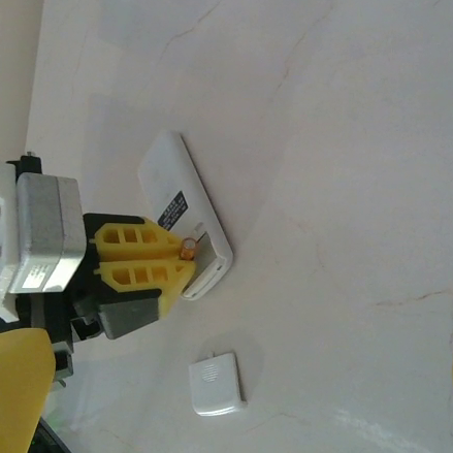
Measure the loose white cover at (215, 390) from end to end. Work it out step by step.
True size ≈ 3.5 cm
Edges: (209, 358), (220, 413)
Size in pixels = √((220 - 209)² + (413 - 358)²) = 56 px
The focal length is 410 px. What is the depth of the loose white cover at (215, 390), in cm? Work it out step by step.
Distance = focal length × true size / size in pixels = 410 × 3.5 / 56 = 25.6 cm
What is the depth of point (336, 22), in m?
0.233
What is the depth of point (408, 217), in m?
0.190
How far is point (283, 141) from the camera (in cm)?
25.2
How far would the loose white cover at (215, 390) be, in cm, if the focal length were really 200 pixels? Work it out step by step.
Distance = focal length × true size / size in pixels = 200 × 3.5 / 56 = 12.5 cm
